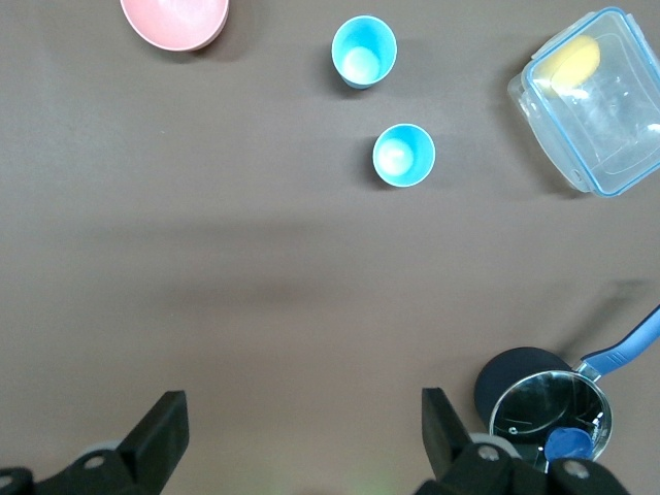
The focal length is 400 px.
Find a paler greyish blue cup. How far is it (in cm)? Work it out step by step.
Location: (365, 41)
Opposite edges: (346, 21), (382, 79)
Apparent size = √((382 - 346)² + (79 - 21)²) = 68 px
Actual size ≈ 8.4 cm
Depth = focal length · actual size / apparent size = 400 · 8.4 / 68 = 49.4 cm
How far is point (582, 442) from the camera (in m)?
0.531
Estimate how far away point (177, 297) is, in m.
0.618
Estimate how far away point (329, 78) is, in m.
0.552
